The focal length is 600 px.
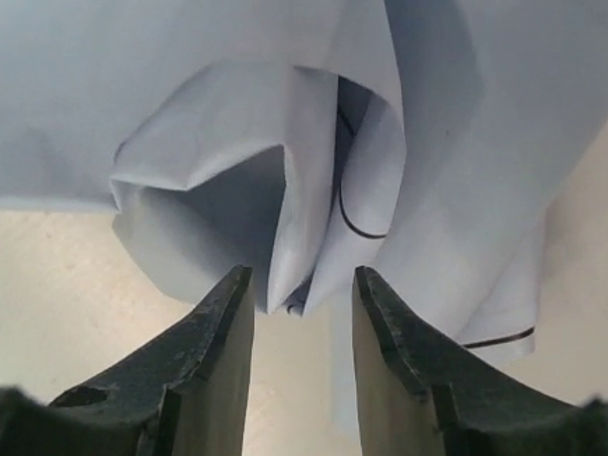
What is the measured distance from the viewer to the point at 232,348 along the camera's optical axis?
0.10m

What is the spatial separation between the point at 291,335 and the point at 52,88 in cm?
18.2

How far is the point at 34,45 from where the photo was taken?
0.30 m

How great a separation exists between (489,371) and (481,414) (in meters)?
0.02

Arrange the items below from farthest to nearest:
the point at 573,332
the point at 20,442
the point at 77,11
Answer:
the point at 573,332
the point at 77,11
the point at 20,442

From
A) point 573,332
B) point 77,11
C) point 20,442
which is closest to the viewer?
point 20,442

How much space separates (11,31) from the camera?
0.977 ft

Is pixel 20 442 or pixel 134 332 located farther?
pixel 134 332

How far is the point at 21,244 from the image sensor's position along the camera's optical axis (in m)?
0.33

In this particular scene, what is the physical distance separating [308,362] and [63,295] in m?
0.14

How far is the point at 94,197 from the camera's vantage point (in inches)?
12.46

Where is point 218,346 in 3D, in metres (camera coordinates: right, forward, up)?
(-0.013, 0.093, -0.018)

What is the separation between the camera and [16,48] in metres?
0.30

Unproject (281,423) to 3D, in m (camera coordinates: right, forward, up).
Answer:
(-0.013, 0.354, -0.113)

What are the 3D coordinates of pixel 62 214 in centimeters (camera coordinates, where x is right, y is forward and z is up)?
(-13.2, 32.8, 0.7)

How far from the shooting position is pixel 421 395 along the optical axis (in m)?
0.07

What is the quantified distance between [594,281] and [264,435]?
20.8 cm

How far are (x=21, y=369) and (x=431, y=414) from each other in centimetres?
34.0

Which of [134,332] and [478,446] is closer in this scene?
[478,446]

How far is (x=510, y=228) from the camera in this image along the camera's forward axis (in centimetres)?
21.3

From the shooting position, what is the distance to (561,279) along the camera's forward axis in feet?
1.10

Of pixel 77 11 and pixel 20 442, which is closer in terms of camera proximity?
pixel 20 442
